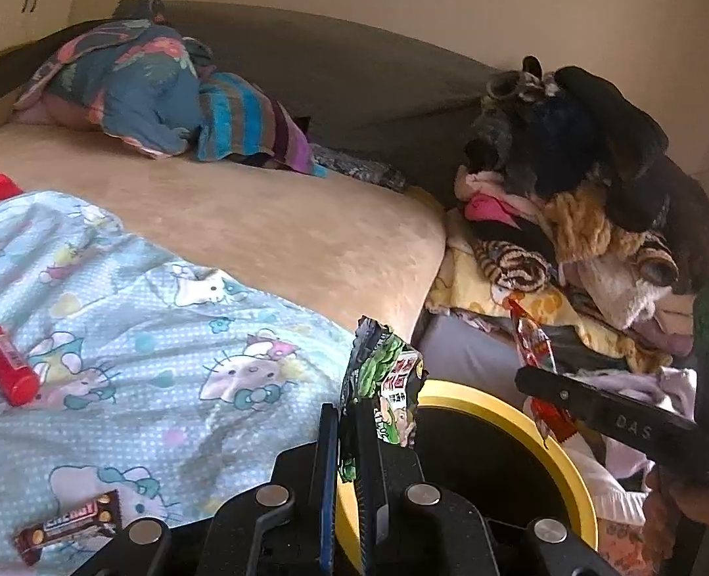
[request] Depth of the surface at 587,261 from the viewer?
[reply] Approx. 0.934 metres
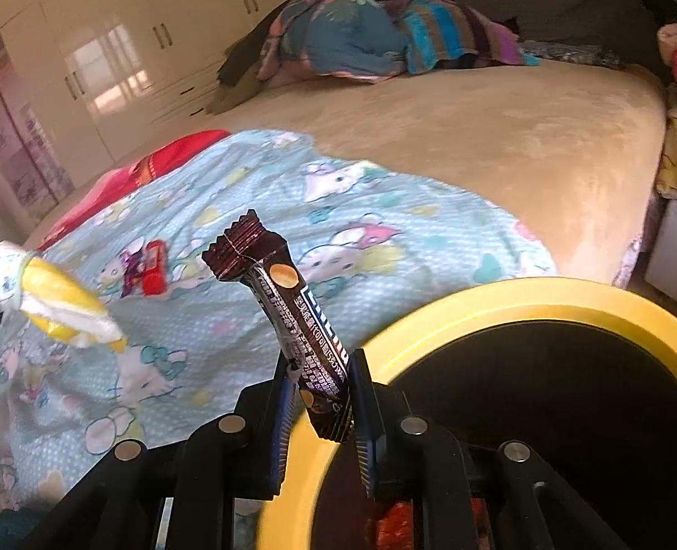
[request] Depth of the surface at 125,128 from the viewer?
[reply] Approx. 2.152 metres
